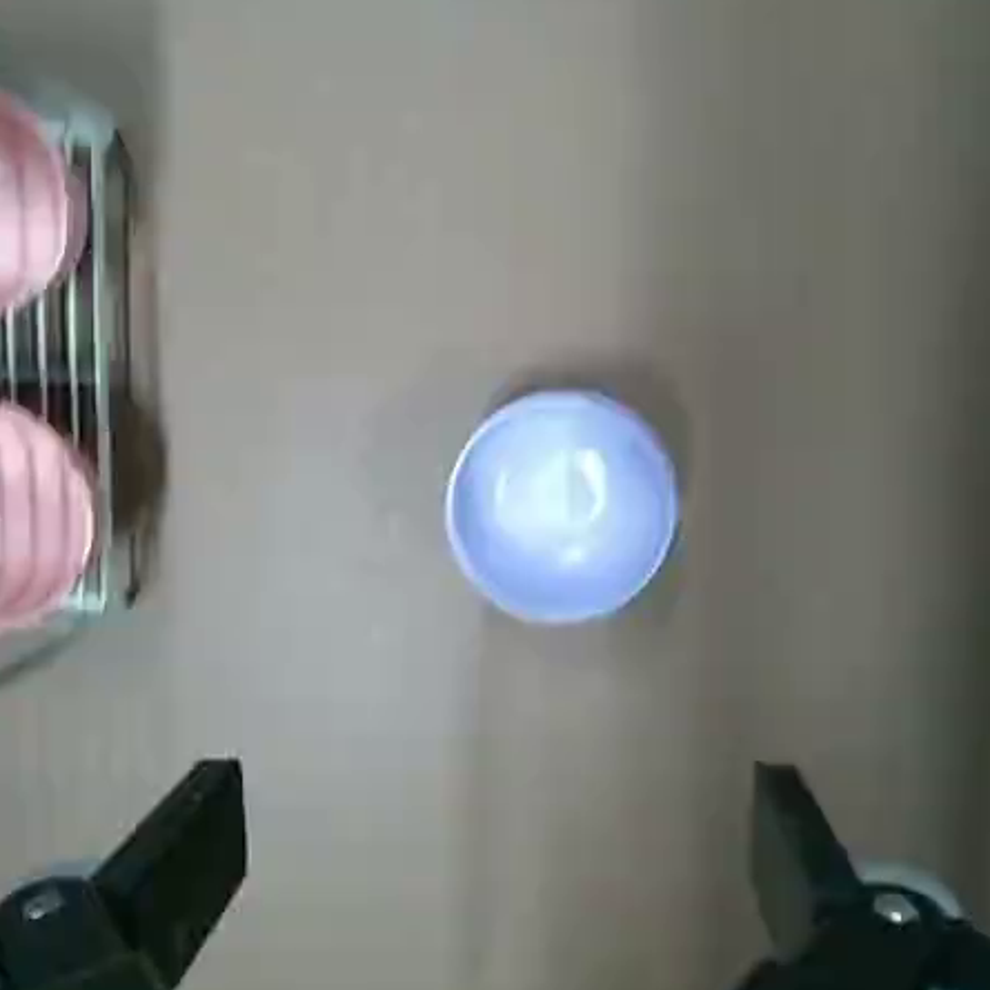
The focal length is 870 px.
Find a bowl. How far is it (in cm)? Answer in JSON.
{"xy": [561, 495], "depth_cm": 54.7}
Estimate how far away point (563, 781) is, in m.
0.590
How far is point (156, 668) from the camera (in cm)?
57.7
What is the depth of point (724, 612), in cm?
57.3
